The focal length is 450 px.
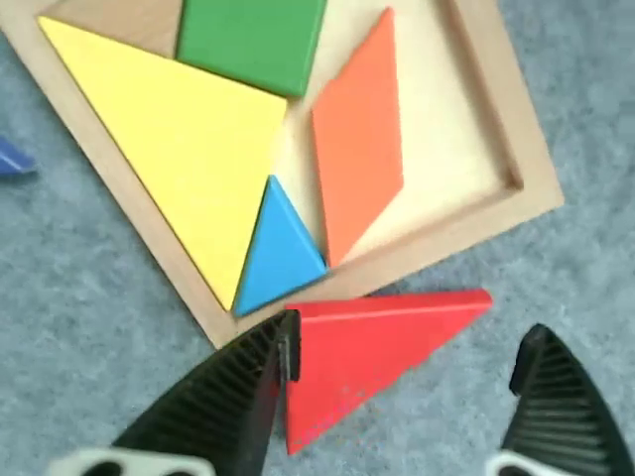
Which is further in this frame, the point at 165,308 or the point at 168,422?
the point at 165,308

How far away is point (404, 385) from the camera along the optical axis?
165 millimetres

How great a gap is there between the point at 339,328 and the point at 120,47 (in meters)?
0.101

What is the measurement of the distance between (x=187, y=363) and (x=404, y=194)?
3.80 inches

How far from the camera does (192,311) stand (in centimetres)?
14.6

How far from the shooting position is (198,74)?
12.2 cm

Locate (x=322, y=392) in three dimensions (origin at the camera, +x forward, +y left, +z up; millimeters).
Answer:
(150, 2, -51)

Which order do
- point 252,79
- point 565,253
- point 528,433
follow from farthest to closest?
1. point 565,253
2. point 252,79
3. point 528,433

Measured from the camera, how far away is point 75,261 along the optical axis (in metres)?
0.148

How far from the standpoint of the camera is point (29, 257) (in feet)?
0.484

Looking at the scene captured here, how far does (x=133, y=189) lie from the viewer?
132 mm

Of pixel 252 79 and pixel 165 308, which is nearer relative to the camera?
pixel 252 79

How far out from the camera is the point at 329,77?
0.129 m

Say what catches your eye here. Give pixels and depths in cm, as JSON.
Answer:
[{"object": "tray", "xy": [501, 109], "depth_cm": 12.7}, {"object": "red triangle", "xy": [367, 341], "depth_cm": 14.3}]

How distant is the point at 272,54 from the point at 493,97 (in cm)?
6.2

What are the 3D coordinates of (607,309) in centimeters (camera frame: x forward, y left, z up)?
(15.6, -9.7, -2.5)

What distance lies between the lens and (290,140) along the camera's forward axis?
0.442ft

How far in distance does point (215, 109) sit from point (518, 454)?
4.26 inches
